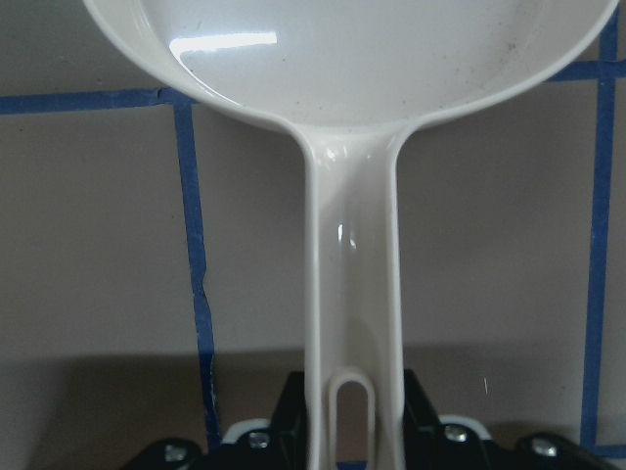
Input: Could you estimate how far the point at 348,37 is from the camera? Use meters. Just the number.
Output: 0.215
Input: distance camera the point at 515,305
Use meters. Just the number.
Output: 0.274
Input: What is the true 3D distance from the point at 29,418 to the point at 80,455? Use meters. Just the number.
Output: 0.041
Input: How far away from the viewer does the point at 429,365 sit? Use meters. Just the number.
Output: 0.281
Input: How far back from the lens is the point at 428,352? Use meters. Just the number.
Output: 0.280
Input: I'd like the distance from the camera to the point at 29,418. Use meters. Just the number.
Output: 0.294
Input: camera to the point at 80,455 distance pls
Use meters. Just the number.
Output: 0.298
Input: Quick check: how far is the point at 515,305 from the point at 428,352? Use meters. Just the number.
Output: 0.059
